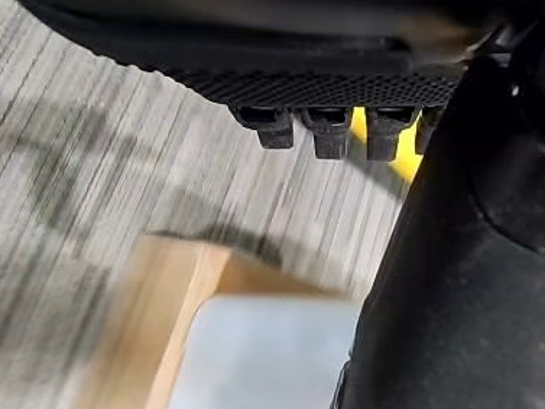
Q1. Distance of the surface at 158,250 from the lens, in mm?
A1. 620 millimeters

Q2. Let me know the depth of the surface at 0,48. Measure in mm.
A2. 565 millimeters

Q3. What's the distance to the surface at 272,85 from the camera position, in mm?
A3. 94 millimeters

